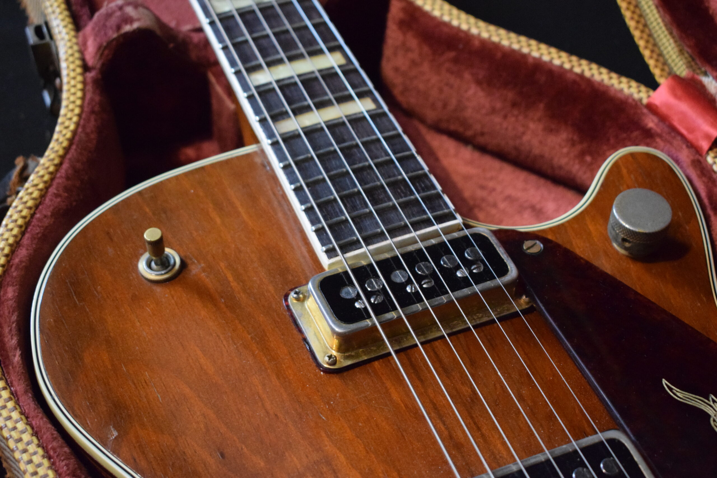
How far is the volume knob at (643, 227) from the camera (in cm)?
46.6
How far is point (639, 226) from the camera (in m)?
0.459
